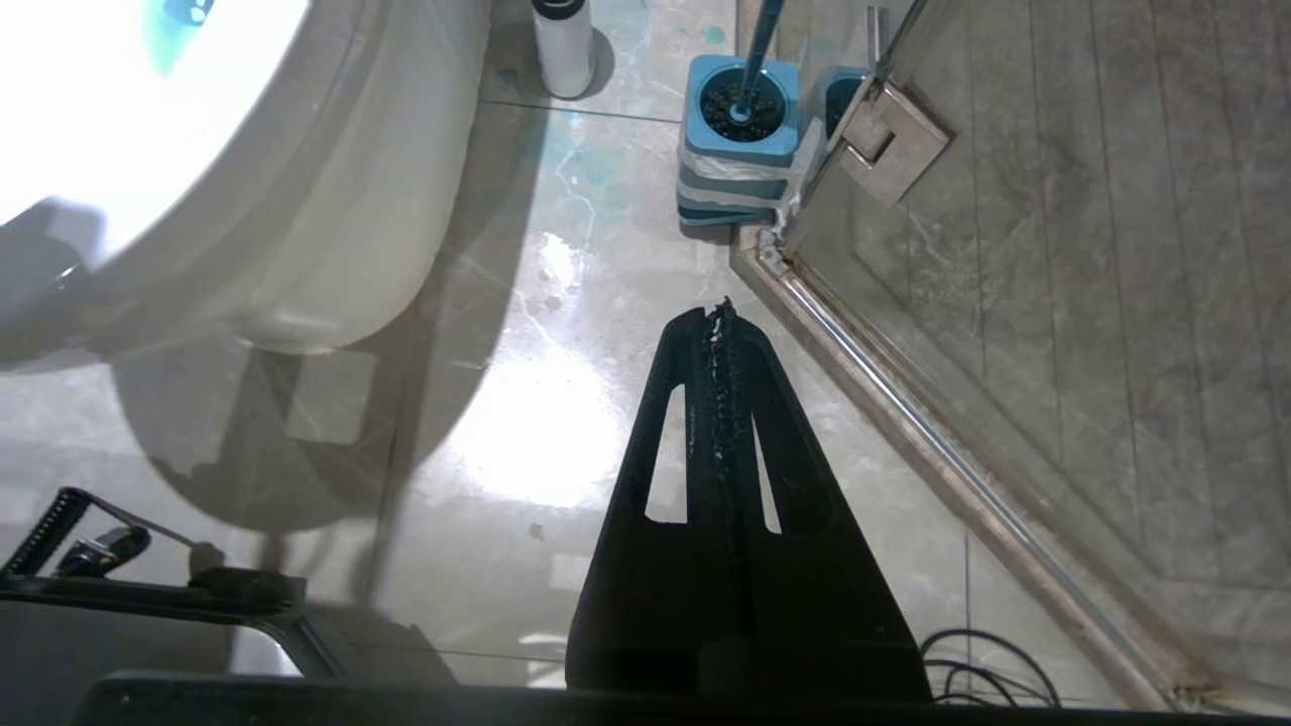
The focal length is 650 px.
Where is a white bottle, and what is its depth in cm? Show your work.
Pixel: (564, 45)
Edges: (538, 51), (592, 43)
Size in pixels = sqrt((592 - 538)^2 + (51 - 43)^2) = 55 px
Actual size: about 5.9 cm
Depth = focal length * actual size / size in pixels = 650 * 5.9 / 55 = 69.7 cm
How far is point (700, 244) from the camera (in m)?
0.742
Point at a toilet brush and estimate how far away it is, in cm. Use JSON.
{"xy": [758, 45], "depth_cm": 50.5}
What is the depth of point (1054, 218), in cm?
38.9
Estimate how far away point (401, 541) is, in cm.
63.5
